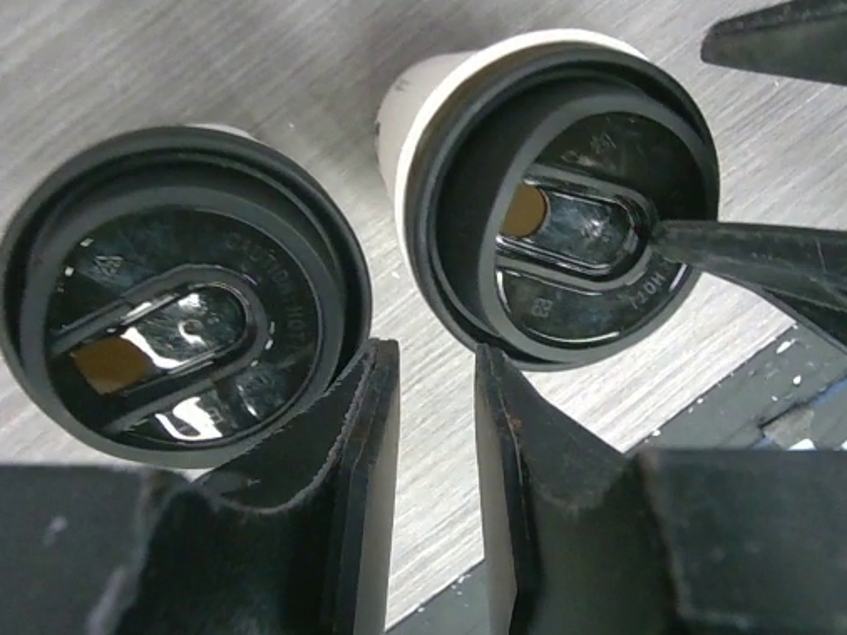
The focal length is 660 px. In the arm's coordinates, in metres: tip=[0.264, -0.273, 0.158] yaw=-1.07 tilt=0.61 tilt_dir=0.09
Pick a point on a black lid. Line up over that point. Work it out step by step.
Black lid: pixel (183, 285)
Where the gripper would land: (347, 212)
Gap right in the image ≈ -0.054 m
Gap up in the image ≈ 0.015 m (as if seen from straight overhead; perspective puts the point's pixel below the landing spot)
Image right, in the arm's axes = (cos(yaw), sin(yaw)) = (cos(-1.07), sin(-1.07)) = (0.480, -0.877)
Image up, in the arm's axes = (-sin(yaw), cos(yaw)) = (0.877, 0.480)
Move = gap right × image right + gap up × image up = -0.054 × (0.480, -0.877) + 0.015 × (0.877, 0.480) = (-0.013, 0.055) m
New position = tip + move = (0.264, -0.273) + (-0.013, 0.055) = (0.251, -0.218) m
Distance to move = √((-0.013)² + 0.055²) = 0.057 m
Lined up to begin with (within 0.02 m)? 0.057 ≥ 0.02, so no
